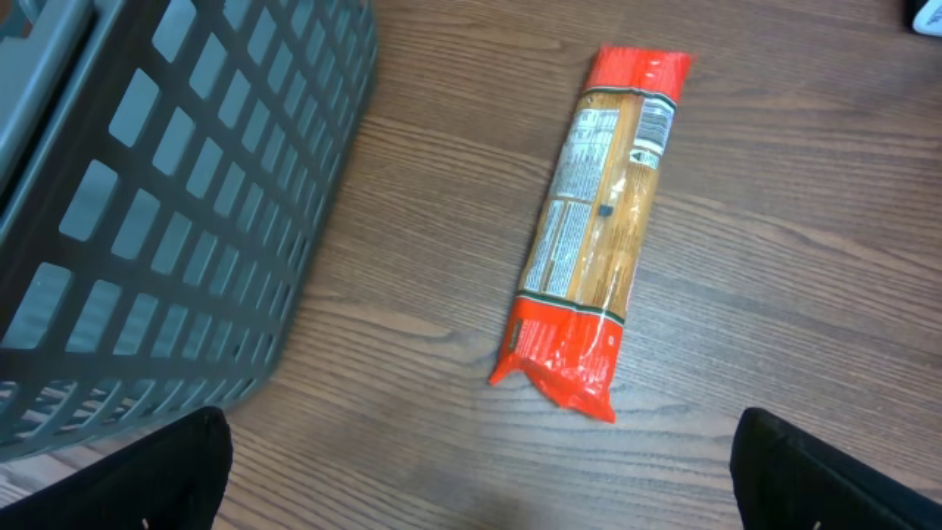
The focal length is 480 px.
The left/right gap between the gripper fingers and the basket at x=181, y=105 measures 11.1cm left.
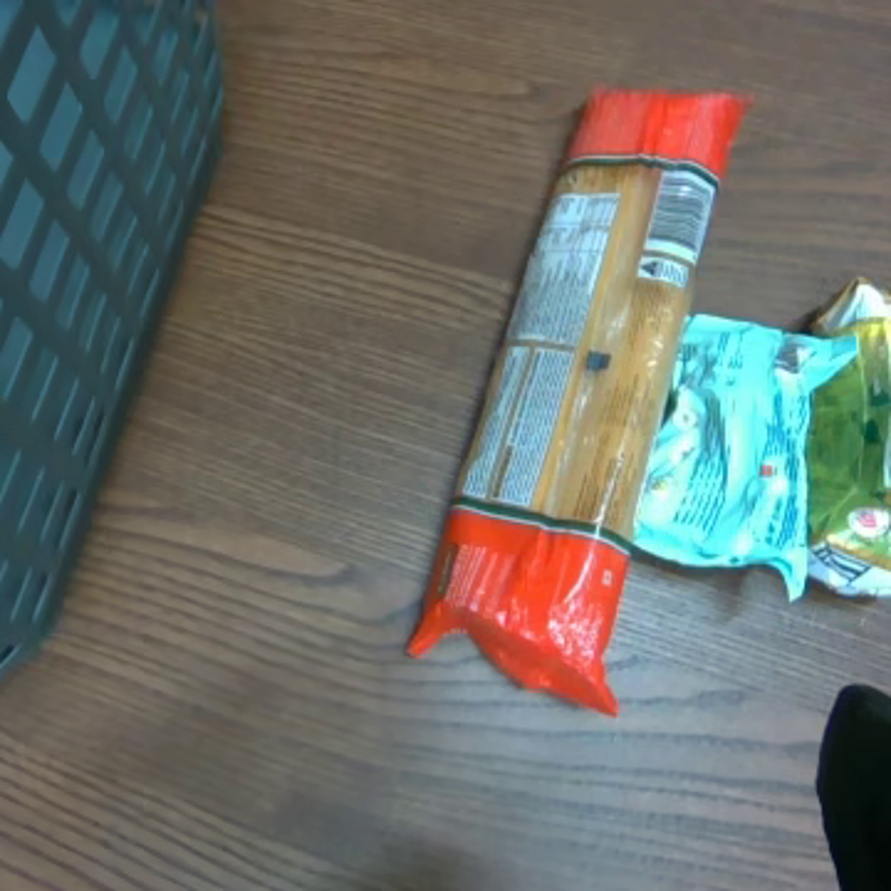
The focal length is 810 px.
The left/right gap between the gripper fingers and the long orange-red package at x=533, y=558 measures 6.0cm right.
